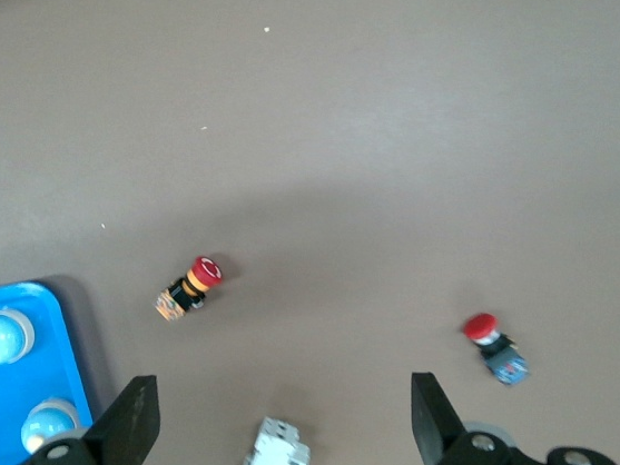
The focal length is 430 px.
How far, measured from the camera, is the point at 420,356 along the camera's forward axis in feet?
1.676

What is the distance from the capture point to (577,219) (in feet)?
1.563

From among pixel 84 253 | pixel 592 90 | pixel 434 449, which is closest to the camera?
pixel 434 449

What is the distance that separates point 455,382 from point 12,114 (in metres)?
0.607

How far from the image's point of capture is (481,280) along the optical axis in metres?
0.493

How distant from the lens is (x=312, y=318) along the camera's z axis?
0.511m

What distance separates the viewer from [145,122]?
48.7 centimetres

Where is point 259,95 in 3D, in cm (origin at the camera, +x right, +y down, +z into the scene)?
(-5.6, -15.3, 47.6)

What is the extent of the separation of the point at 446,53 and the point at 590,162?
0.199 m

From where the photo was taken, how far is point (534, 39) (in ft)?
1.478

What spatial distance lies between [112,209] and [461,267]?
41.0cm

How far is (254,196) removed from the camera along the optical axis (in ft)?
1.618

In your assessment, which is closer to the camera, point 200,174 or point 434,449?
point 434,449

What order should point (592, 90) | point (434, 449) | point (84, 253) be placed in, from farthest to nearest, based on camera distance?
1. point (84, 253)
2. point (592, 90)
3. point (434, 449)

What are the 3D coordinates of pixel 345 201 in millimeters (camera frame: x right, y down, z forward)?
(40, -35, 488)

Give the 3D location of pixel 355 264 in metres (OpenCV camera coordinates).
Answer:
(0.053, 0.036, 0.498)

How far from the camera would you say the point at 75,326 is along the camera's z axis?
1.737 feet

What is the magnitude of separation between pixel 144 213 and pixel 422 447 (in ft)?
1.454

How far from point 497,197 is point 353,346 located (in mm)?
238

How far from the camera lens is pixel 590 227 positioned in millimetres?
477

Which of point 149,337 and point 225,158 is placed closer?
point 225,158

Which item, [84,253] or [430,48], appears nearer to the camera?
[430,48]

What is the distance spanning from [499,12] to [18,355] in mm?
669
